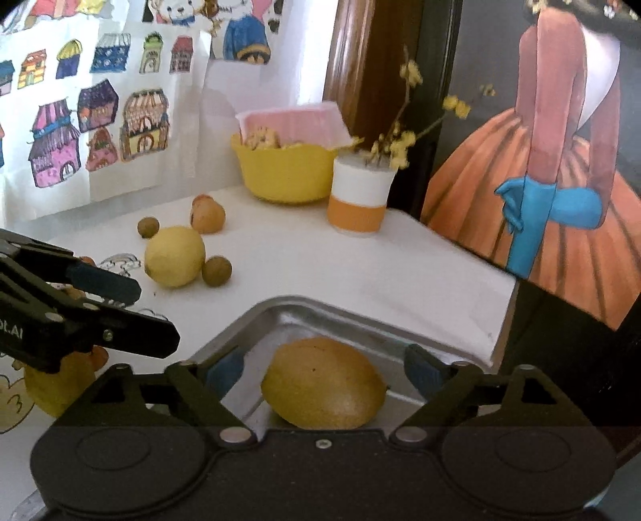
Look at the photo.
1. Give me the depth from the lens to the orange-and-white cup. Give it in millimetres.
376 mm.
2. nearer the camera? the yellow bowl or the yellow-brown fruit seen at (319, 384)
The yellow-brown fruit.
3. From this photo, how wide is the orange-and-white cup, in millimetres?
74 mm.
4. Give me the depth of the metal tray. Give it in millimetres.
236 mm.
